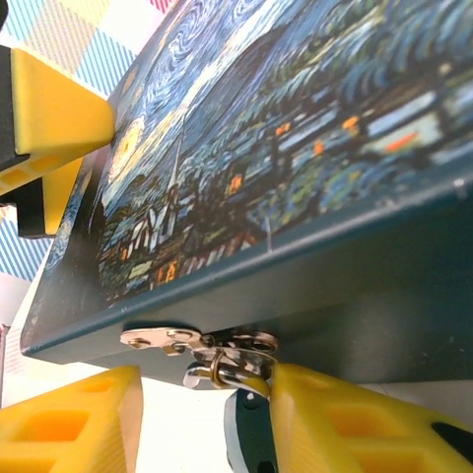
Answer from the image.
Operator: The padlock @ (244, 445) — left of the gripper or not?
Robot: Nope
